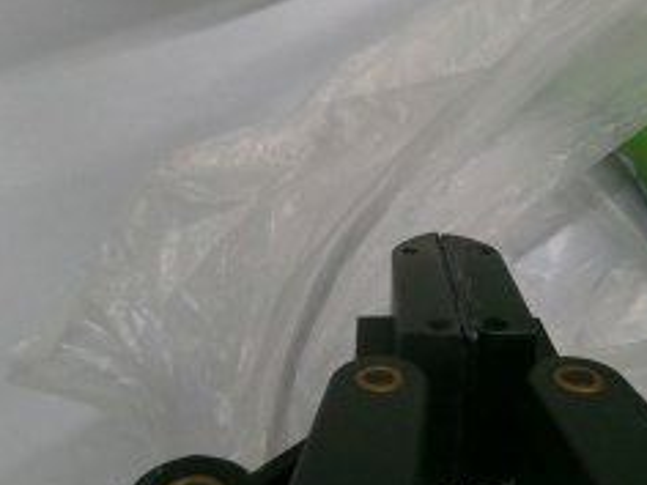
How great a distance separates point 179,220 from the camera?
0.493ft

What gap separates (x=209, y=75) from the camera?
173 millimetres

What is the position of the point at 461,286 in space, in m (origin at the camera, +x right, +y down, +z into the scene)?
(0.021, 0.007, 0.089)

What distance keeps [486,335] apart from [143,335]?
8.2 cm

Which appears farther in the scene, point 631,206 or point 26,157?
point 631,206

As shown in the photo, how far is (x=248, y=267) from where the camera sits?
0.146 m

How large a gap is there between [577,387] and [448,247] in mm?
41

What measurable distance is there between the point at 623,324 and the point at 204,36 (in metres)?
0.147

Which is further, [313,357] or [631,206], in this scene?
[631,206]

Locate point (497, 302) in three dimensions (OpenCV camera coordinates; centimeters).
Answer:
(2.5, 0.9, 8.4)

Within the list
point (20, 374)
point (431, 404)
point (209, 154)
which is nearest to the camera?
point (431, 404)

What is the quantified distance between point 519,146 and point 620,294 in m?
0.054

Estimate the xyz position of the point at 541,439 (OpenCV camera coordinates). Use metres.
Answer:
(0.025, 0.023, 0.066)

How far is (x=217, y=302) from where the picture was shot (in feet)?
0.456

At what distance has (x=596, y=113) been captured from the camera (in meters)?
0.182

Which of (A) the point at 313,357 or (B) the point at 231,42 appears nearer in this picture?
(A) the point at 313,357

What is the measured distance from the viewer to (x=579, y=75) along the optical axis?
191mm

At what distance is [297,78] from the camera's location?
179mm

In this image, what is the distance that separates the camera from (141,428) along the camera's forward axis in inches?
5.06

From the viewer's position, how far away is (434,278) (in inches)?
3.63

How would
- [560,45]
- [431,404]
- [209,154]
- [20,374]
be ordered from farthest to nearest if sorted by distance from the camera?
[560,45] > [209,154] > [20,374] > [431,404]

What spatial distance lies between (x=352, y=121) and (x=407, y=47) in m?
0.037

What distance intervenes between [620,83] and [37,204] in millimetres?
175
